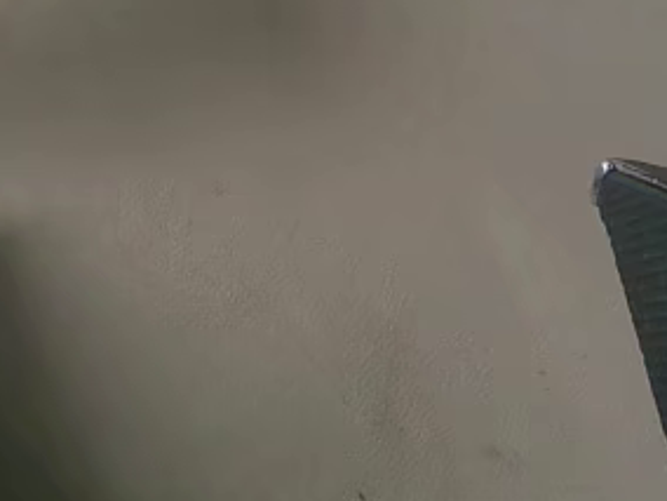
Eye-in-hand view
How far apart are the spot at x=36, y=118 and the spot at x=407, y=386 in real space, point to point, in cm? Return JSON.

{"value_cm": 5.4}

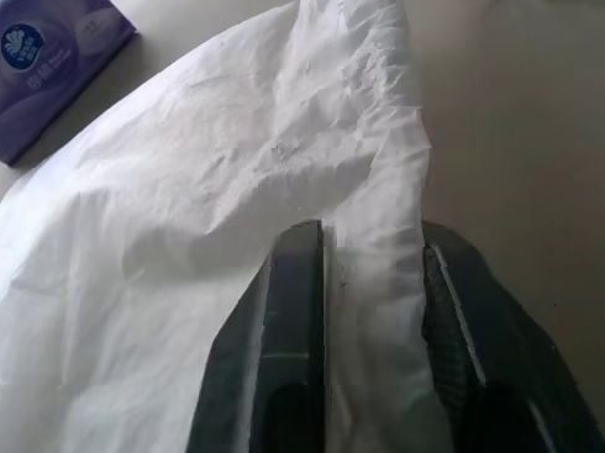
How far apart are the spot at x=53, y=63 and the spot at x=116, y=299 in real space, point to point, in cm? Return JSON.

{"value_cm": 21.6}

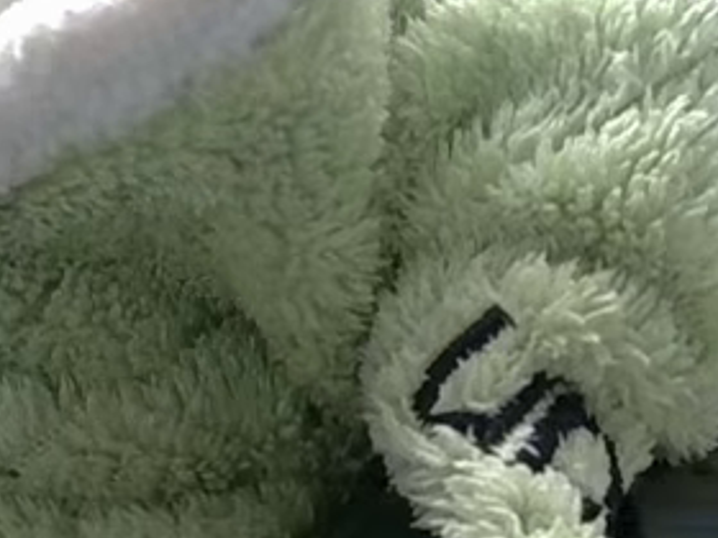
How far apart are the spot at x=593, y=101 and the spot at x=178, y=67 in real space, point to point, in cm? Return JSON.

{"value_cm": 3.0}

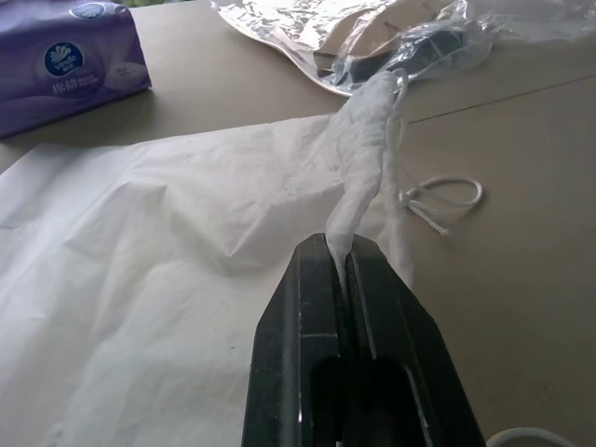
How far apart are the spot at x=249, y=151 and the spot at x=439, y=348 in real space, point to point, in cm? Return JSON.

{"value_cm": 14.5}

